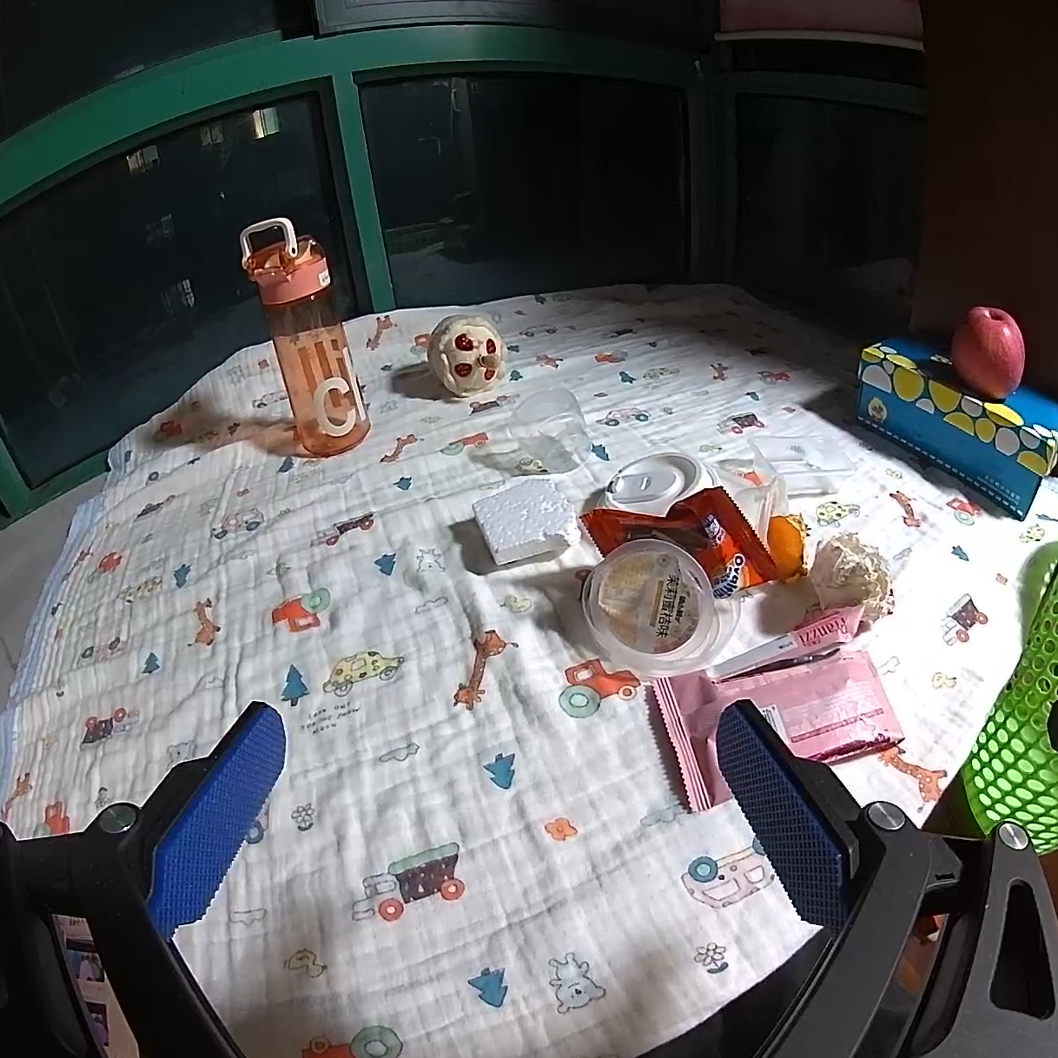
**At a constant speed, which of the pink wrapper located at 828,708 or the round toy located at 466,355 would the camera reach later if heading straight for it?**
the round toy

**In 'the round toy is ___ the camera than the foam block located at 529,519', which phrase, closer to or farther from, would make the sentence wrong?**
closer to

**If the foam block located at 529,519 were turned to face the orange Ovaltine wrapper located at 703,524, would it be facing to the left or right in the photo?**
right

**To move the view from the round toy over to the orange Ovaltine wrapper located at 703,524, should the camera pan right or left?**
right

**In the OpenGL convention, where the camera looks down the negative z axis, which object has a z value nearer to zero, the foam block located at 529,519 or the pink wrapper located at 828,708?**
the pink wrapper

**If I tell someone standing where the camera is to look right of the pink wrapper located at 828,708 to find the round toy, is that correct advice?**
no

